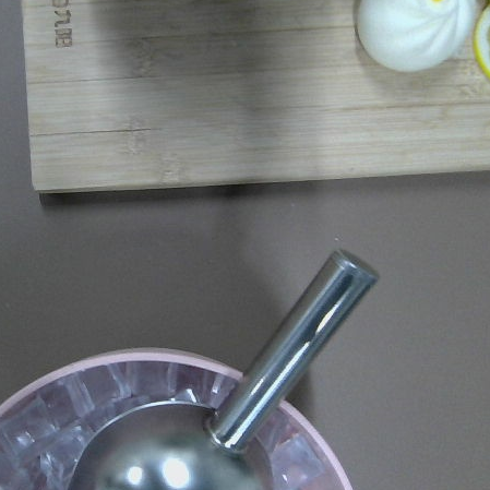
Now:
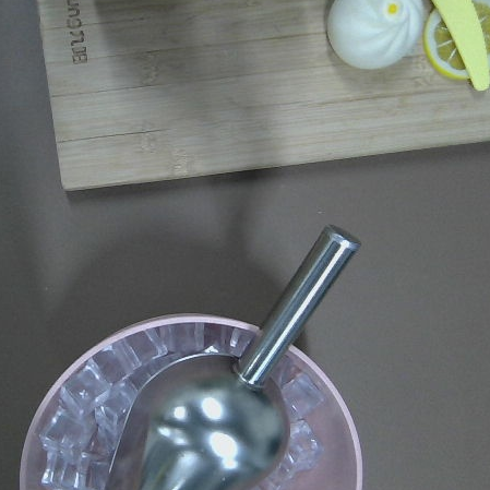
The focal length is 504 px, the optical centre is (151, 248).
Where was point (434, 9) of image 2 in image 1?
[489, 4]
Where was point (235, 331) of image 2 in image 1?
[216, 374]
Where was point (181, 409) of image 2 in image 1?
[137, 471]
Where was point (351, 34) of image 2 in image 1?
[385, 25]
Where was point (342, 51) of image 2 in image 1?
[372, 47]
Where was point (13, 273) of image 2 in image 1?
out of view
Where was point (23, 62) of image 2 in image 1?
[2, 44]
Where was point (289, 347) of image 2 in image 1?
[280, 404]
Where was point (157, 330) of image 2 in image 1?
[121, 366]
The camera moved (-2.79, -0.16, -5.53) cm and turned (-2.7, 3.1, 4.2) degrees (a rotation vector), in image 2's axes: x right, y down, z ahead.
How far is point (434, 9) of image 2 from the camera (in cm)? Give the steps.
Same point in image 1: (489, 4)
Lens distortion: small
Corrected for the turn = (489, 4) rotated by (2.7, -3.1, -4.2) degrees = (439, -40)
Parallax in y = -40 - 9 = -49 px
Pixels from centre = -40 - 248 = -288 px
Depth = (focal length × move down - pixels from centre × move ahead) / parallax = (504 × (-0.16) - (-288) × (-5.53)) / (-49) = (-80.64 - 1592.64) / (-49) = -1673.28 / (-49) = 34.1 cm
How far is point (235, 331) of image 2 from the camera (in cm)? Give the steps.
Same point in image 1: (216, 374)
Lens distortion: small
Corrected for the turn = (216, 374) rotated by (2.7, -3.1, -4.2) degrees = (196, 344)
Parallax in x = 196 - 235 = -39 px
Pixels from centre = 196 - 151 = 45 px
Depth = (focal length × move right - pixels from centre × move ahead) / parallax = (504 × (-2.79) - 45 × (-5.53)) / (-39) = (-1406.16 - (-248.85)) / (-39) = -1157.31 / (-39) = 29.7 cm
